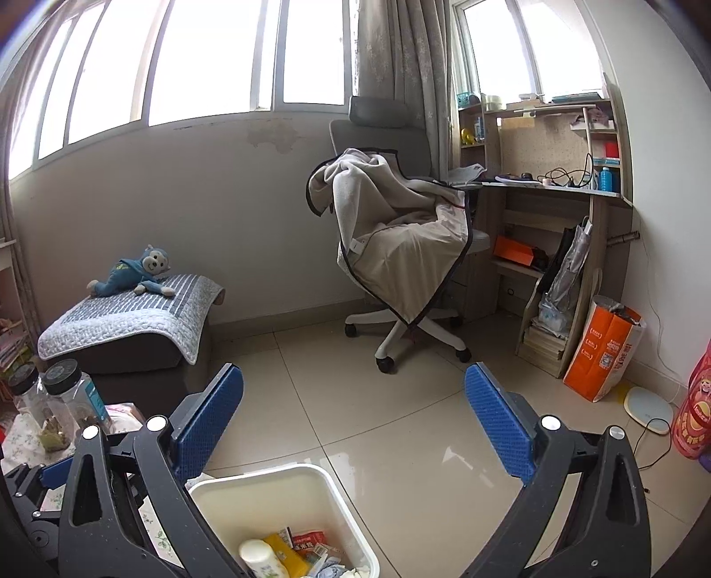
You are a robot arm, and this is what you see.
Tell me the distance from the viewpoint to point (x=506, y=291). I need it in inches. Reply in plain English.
Estimated at 57.6 in.
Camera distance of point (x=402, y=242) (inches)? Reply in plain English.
Close to 30.9 in.
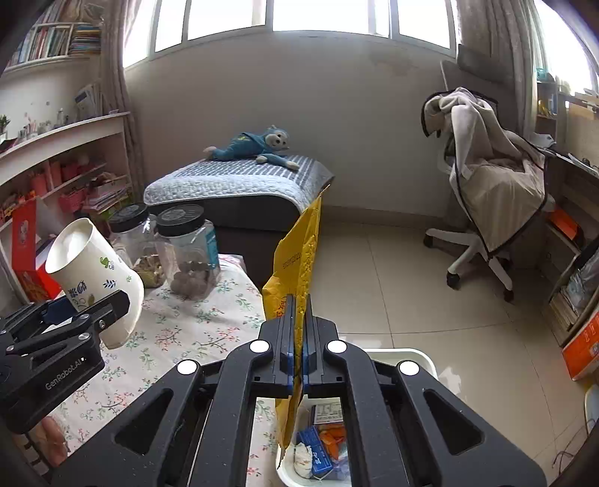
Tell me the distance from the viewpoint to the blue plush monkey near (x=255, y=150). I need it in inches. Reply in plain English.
Estimated at 34.6 in.
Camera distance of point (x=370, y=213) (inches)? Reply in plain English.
Close to 49.6 in.
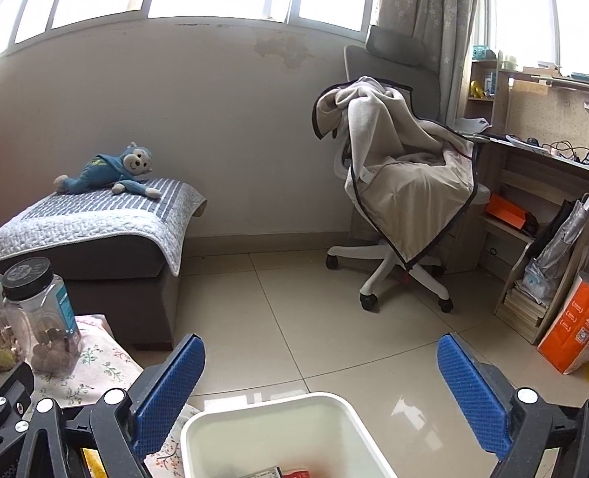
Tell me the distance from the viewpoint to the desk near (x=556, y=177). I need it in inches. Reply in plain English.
Estimated at 35.3 in.
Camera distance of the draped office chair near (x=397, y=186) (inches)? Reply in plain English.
Close to 30.3 in.
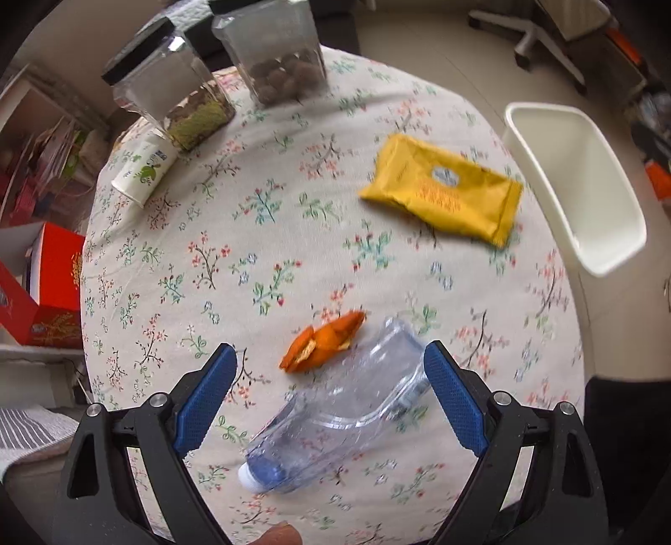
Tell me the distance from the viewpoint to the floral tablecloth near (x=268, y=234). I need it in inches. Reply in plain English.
Estimated at 8.8 in.
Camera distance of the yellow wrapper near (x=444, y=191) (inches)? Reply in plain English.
Close to 7.6 in.
